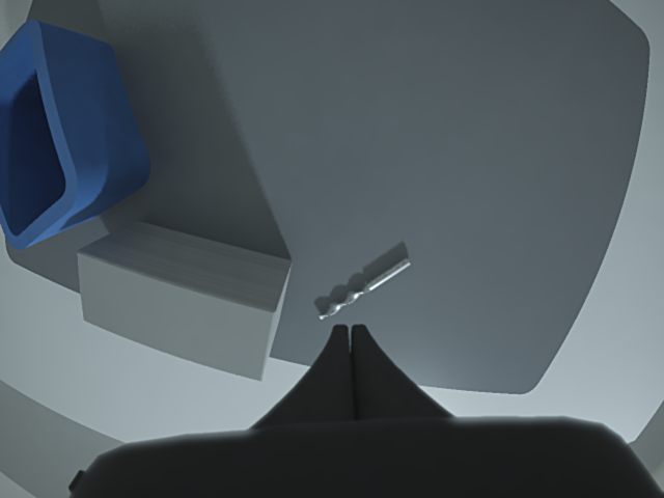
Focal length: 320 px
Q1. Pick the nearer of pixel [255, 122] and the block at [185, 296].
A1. the block at [185, 296]

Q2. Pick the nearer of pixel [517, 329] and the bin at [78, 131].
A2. the bin at [78, 131]

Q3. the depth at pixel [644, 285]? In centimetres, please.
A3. 19.1cm

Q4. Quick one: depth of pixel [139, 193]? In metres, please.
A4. 0.169m

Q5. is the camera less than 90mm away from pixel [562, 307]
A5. no

